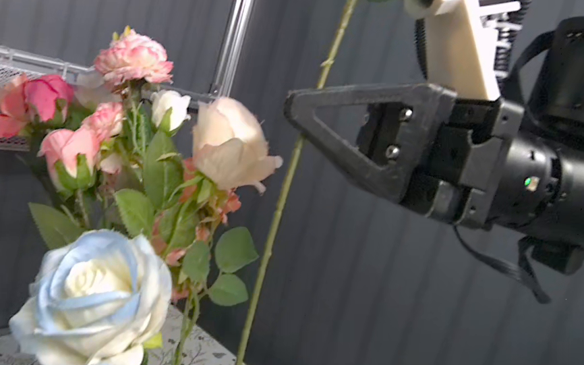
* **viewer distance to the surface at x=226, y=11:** 1.003m
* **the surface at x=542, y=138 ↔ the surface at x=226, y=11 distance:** 0.805m
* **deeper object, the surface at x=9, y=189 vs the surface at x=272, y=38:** the surface at x=272, y=38
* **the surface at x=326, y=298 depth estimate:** 0.950m
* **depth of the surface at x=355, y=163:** 0.287m
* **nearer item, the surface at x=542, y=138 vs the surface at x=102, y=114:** the surface at x=542, y=138
